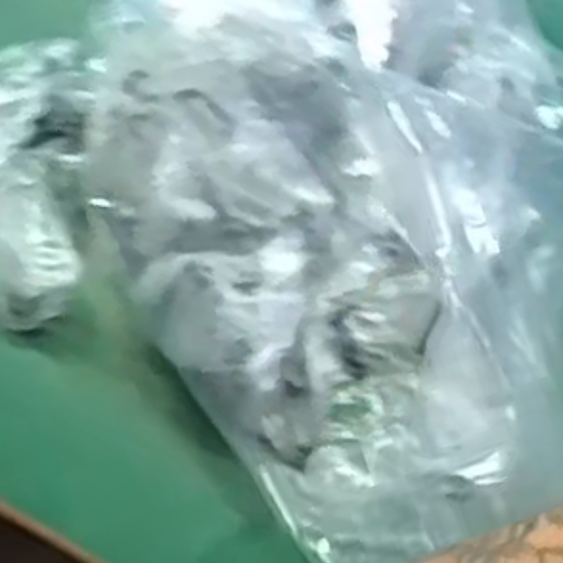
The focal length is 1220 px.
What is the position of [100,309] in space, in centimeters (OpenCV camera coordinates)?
(-8.2, 1.3, 55.4)

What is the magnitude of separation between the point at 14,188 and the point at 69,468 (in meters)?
0.127

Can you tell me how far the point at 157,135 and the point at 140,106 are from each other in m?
0.014

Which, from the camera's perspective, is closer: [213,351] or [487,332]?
[213,351]

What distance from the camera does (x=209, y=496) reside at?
1.720ft

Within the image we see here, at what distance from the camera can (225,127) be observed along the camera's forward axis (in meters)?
0.514

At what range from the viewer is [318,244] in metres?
0.527

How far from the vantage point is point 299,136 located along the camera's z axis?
0.535 m

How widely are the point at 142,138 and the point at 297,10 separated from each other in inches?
3.30

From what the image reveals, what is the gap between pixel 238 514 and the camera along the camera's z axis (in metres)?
0.519

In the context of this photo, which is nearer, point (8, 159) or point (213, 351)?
point (213, 351)

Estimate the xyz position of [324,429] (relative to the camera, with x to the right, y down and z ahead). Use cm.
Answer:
(1.9, 6.4, 52.0)

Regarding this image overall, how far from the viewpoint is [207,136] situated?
1.690ft

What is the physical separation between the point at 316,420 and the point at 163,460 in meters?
0.071

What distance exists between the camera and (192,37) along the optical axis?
49.1cm

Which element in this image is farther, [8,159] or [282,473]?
[8,159]

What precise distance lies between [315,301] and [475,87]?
12.0cm

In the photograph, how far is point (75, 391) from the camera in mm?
553

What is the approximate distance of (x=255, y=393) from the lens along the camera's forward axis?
513mm

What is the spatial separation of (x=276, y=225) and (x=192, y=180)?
4.1 centimetres

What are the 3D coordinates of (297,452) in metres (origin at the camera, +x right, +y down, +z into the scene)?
(0.007, 0.072, 0.512)
